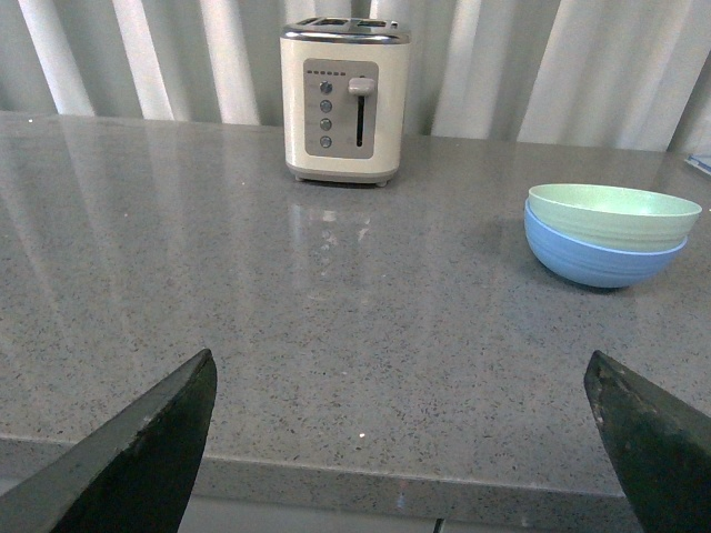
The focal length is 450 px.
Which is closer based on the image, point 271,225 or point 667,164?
point 271,225

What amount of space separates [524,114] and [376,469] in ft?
2.383

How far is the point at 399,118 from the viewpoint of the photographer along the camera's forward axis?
1.764 feet

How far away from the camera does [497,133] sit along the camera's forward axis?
818 millimetres

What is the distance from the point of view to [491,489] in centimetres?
23.7

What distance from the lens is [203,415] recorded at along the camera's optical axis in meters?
0.092

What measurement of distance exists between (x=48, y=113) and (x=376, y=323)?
2.925 ft

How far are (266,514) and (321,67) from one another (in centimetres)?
44.1

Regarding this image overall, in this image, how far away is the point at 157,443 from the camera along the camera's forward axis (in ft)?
0.244

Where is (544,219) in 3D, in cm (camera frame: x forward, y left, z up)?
(38.2, -16.4, 4.7)

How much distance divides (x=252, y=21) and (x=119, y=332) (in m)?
0.635

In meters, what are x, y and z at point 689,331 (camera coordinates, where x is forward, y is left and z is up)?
(0.351, -0.267, -0.047)

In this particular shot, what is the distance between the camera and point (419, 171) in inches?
25.71

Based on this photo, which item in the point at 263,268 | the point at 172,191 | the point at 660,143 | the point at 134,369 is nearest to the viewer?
the point at 134,369

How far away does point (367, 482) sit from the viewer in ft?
0.795

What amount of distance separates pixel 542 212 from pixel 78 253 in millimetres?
432

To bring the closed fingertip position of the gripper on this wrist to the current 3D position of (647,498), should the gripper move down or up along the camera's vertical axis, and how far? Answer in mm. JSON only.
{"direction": "down", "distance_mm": 21}

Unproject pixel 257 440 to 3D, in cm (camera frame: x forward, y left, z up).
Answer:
(25.5, 5.7, -9.7)

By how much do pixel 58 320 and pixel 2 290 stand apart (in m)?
0.078

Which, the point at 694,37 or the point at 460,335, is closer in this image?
the point at 460,335

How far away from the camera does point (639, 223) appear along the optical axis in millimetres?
330

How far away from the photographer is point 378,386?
29.2cm

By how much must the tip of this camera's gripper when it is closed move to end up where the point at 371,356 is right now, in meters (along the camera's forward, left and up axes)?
(0.213, -0.003, -0.038)

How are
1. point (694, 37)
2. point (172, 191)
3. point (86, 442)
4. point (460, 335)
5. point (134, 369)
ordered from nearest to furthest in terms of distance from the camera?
point (86, 442), point (134, 369), point (460, 335), point (172, 191), point (694, 37)

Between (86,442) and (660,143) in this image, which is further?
(660,143)

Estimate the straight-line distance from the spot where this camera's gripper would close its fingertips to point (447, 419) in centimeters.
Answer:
18.9

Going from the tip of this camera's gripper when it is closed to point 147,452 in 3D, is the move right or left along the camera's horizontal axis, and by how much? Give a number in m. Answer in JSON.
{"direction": "left", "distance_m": 0.043}
